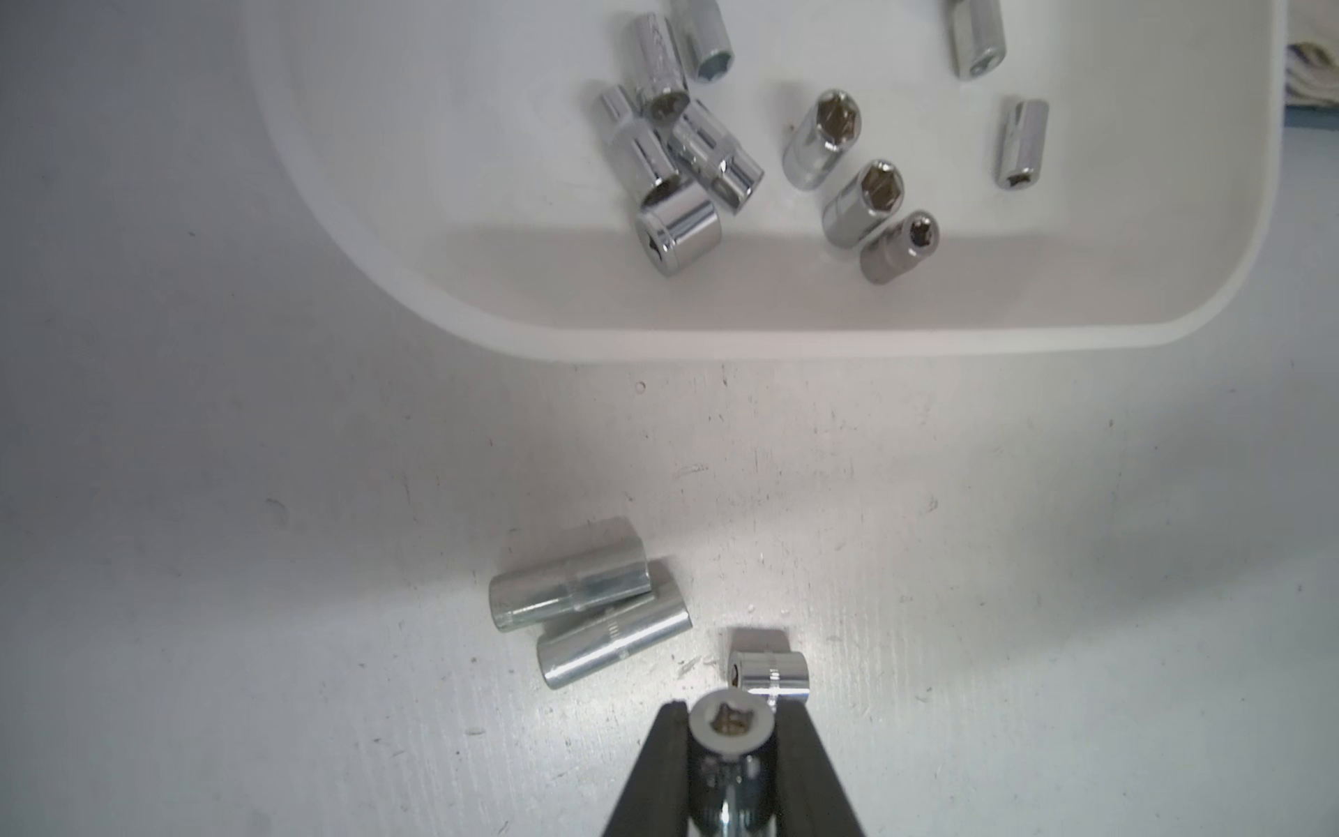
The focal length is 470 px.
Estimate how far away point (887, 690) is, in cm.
18.6
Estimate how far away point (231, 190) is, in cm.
13.2
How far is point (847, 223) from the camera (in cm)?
16.8
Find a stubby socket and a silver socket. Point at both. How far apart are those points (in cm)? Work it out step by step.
Stubby socket: pixel (699, 137), depth ~ 15.4 cm
Silver socket: pixel (825, 134), depth ~ 15.2 cm
Difference across the image ~ 4.1 cm
Depth difference = 15.4 - 15.2 = 0.2 cm
Straight-line distance = sqrt(difference across the image**2 + depth difference**2) = sqrt(4.1**2 + 0.2**2) = 4.1 cm
